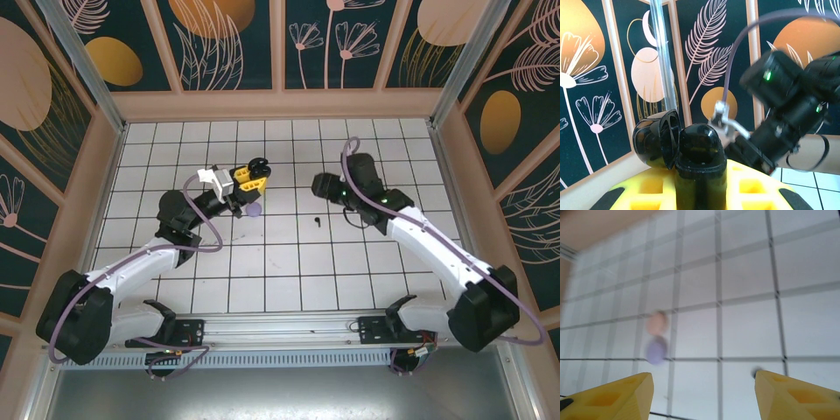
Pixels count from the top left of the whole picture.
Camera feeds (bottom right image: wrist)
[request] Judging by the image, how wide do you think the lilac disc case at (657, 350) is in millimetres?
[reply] Roughly 44 mm.
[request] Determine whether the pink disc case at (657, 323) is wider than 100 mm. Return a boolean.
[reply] False
